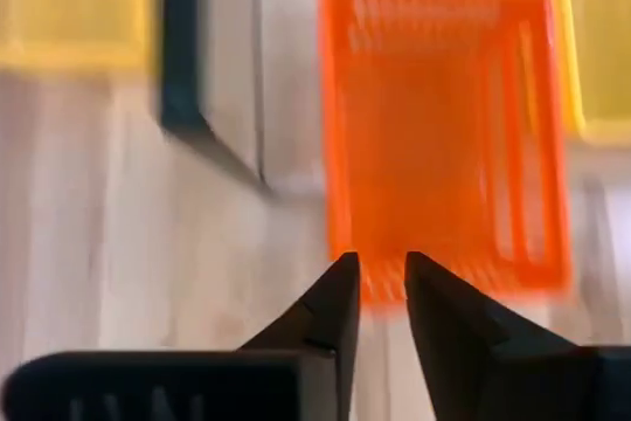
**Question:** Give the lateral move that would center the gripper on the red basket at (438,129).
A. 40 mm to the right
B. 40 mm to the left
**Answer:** A. 40 mm to the right

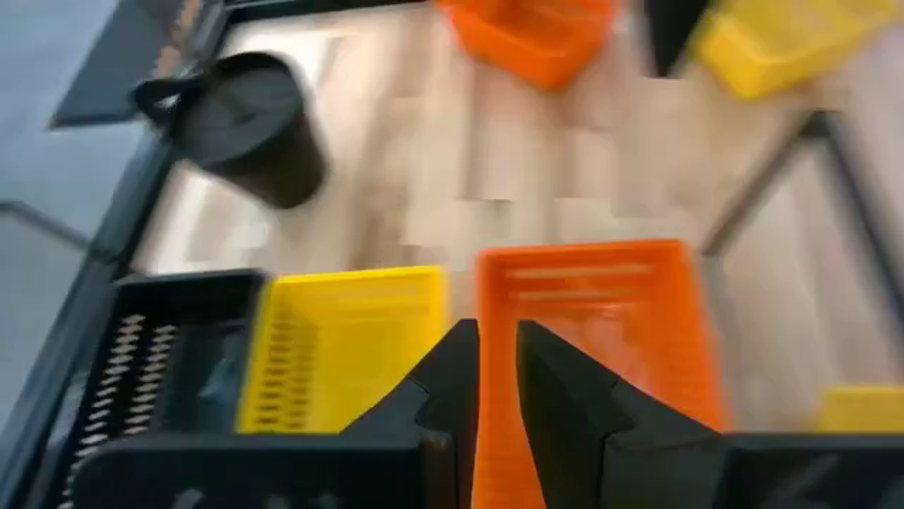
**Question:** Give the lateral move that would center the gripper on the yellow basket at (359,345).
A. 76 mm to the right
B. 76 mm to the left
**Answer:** B. 76 mm to the left

